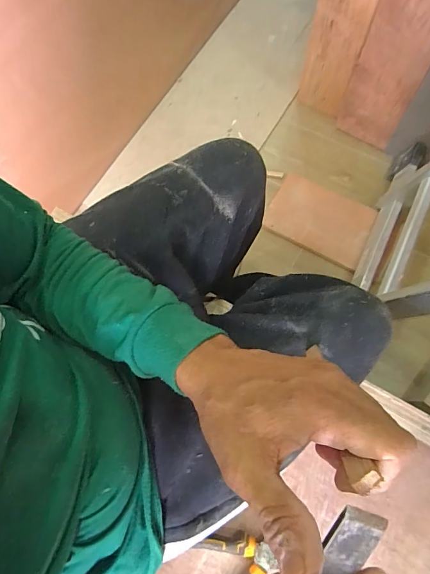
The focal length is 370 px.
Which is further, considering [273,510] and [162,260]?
[162,260]

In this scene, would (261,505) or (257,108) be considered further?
(257,108)

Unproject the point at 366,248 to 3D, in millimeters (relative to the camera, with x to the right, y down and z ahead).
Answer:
(384, -97, 945)

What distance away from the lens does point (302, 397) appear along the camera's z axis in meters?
0.213

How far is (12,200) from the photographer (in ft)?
1.110

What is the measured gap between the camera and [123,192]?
50.1cm

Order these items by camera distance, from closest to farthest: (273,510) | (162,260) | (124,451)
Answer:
1. (273,510)
2. (124,451)
3. (162,260)

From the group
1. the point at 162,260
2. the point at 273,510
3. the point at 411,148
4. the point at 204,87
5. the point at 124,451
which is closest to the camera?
the point at 273,510

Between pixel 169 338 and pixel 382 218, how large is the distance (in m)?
0.853

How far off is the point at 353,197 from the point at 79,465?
0.974m

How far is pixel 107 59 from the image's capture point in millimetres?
1037

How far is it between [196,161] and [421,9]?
0.640 m

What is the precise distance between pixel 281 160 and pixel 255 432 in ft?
3.143

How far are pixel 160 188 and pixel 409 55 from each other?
0.721 meters

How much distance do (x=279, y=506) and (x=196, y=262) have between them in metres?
0.348

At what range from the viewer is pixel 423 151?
0.980 metres

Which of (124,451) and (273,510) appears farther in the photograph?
(124,451)

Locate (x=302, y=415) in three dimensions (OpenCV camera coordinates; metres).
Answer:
(0.049, 0.071, 0.207)

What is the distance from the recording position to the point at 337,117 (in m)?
1.080

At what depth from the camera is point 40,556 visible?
0.808ft

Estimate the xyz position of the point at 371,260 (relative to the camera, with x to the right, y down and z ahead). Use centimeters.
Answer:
(38.2, -6.4, 91.5)

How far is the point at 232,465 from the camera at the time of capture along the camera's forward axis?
211mm

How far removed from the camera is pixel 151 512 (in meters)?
0.370
